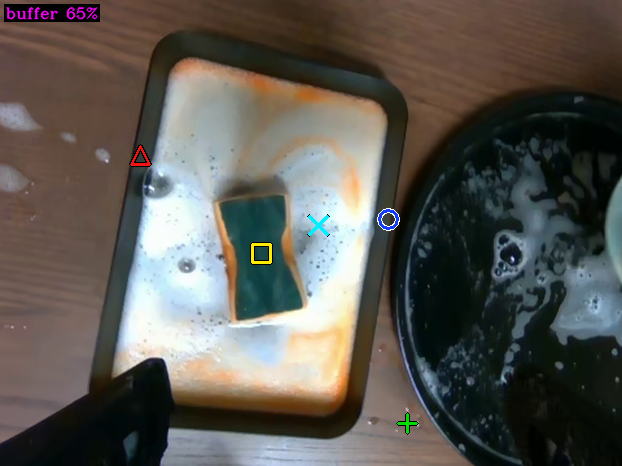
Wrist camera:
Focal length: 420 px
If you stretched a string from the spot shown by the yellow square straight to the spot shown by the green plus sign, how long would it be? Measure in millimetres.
196 millimeters
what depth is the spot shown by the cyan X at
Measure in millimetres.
335 millimeters
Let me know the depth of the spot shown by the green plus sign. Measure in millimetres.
353 millimeters
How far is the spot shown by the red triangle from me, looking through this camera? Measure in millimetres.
314 millimeters
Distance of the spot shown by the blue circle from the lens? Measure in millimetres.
345 millimeters
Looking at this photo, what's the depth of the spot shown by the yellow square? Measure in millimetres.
306 millimeters
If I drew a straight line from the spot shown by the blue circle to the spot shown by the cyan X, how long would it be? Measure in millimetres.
59 millimeters
